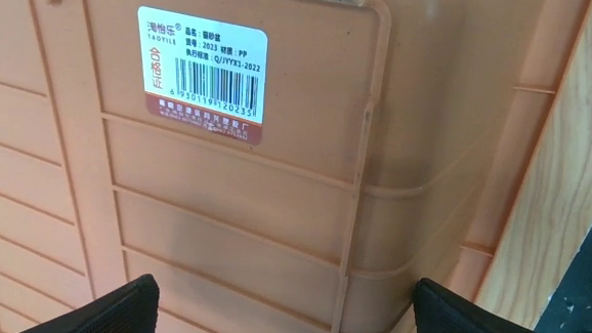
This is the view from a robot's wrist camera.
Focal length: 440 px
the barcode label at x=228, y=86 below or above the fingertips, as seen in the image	Above.
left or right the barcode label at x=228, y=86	Left.
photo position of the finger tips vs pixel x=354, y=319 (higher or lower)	Higher.
